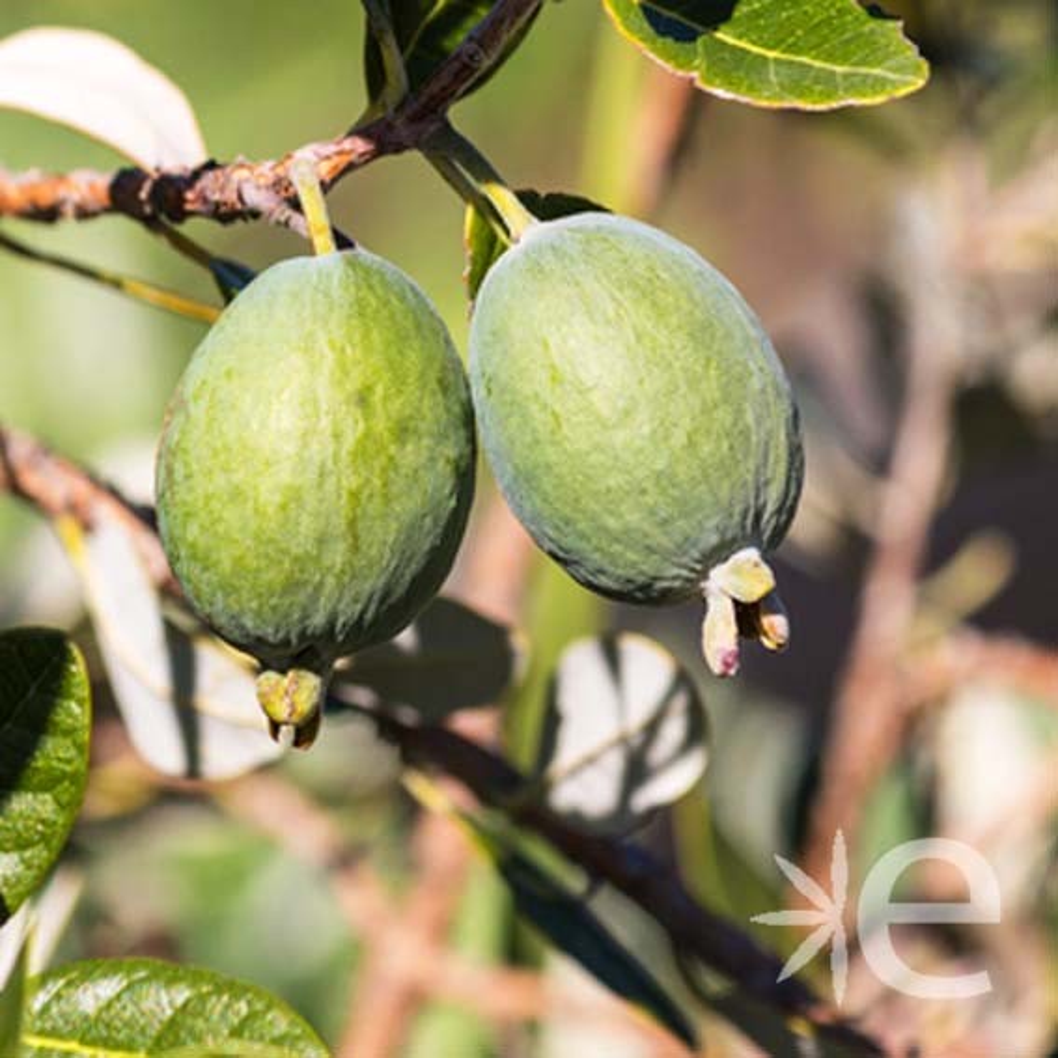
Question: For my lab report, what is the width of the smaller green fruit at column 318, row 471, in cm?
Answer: ~3.8 cm.

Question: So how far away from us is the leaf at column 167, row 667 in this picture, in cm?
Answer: ~39.8 cm.

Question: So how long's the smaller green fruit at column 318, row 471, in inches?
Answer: ~2.3 in.

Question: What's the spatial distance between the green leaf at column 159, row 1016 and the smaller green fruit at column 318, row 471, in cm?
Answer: ~7.0 cm.

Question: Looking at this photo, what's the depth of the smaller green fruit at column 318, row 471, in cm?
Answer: ~30.9 cm.

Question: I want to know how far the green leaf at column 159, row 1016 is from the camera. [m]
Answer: ~0.319 m.

